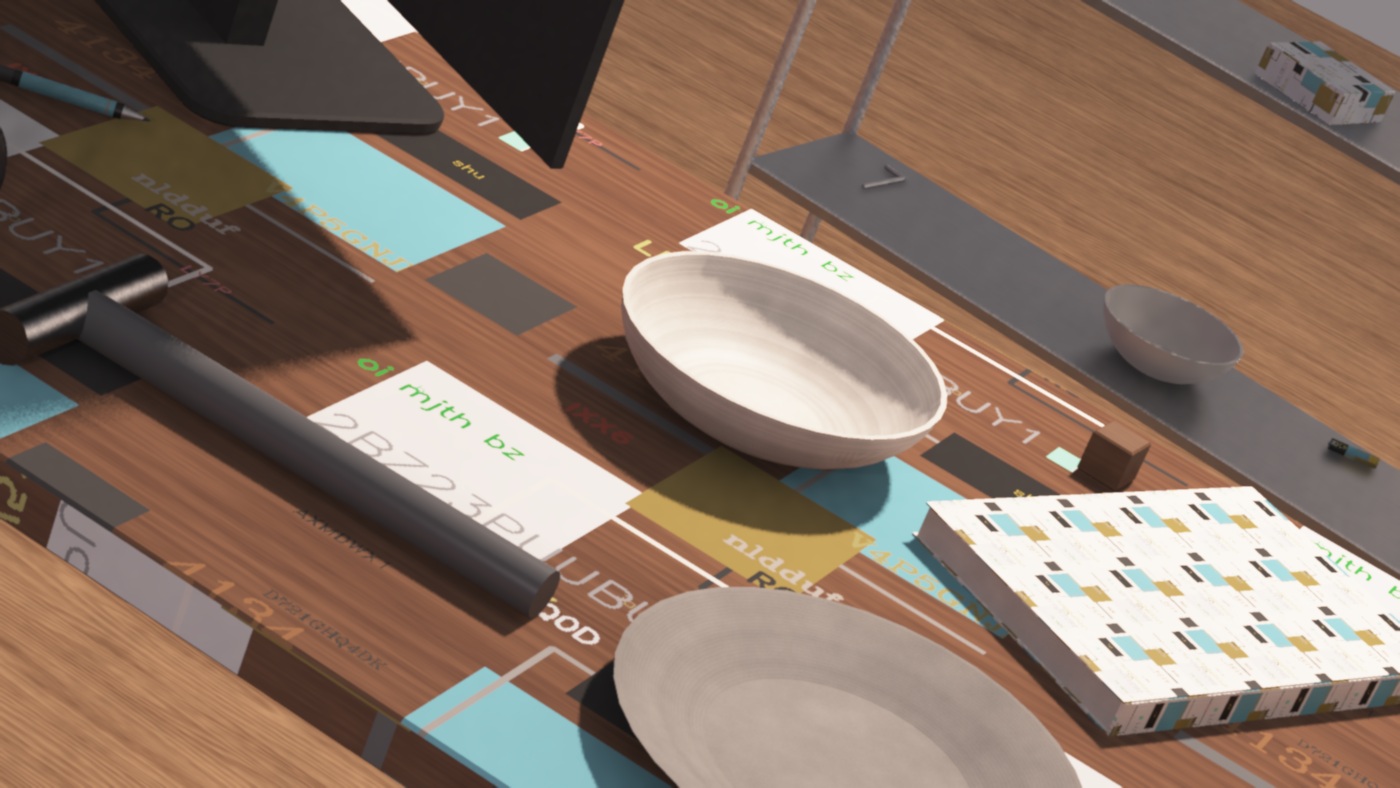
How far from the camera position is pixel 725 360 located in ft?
5.821

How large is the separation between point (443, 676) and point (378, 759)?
50mm

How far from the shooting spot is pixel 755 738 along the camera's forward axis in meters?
1.462

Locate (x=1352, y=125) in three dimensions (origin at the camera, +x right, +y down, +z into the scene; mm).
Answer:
(523, -215, 2635)

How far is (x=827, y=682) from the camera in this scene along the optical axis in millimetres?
1523

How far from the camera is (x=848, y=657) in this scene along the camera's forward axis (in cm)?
153.7

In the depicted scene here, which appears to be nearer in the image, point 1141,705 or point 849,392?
point 1141,705

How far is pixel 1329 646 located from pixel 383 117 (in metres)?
0.610

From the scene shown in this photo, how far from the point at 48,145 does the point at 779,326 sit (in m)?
0.403

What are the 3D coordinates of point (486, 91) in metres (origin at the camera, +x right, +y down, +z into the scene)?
(-0.113, -0.160, 1.735)

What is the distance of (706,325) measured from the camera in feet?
5.838

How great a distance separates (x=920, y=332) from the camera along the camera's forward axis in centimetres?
190.5

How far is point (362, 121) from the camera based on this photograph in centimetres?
187.0

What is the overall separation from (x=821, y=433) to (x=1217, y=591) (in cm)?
23.2

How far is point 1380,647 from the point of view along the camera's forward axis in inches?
67.53

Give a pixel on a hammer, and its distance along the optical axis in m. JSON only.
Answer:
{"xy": [265, 423], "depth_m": 1.519}

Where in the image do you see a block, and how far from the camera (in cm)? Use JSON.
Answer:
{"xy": [1114, 455], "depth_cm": 180.7}

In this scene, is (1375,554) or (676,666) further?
(1375,554)

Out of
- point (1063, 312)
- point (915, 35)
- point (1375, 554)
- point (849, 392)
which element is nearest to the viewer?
point (849, 392)
